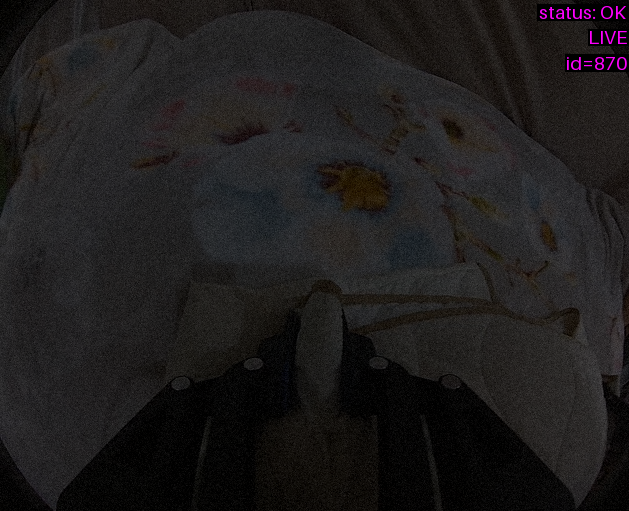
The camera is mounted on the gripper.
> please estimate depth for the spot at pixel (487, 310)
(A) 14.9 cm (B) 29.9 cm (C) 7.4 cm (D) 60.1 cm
A
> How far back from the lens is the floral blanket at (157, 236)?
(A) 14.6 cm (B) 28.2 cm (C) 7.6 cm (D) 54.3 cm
A
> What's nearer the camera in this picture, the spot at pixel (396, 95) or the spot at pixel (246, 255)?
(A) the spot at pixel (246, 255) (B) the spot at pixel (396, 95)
A
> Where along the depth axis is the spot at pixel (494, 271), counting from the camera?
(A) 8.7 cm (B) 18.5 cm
B
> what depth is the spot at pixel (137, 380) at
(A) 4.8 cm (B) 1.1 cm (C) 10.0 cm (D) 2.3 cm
C
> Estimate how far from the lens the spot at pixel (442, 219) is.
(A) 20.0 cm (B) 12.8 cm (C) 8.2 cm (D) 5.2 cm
A
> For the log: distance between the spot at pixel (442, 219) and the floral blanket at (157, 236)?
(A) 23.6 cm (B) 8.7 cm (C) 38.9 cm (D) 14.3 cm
A
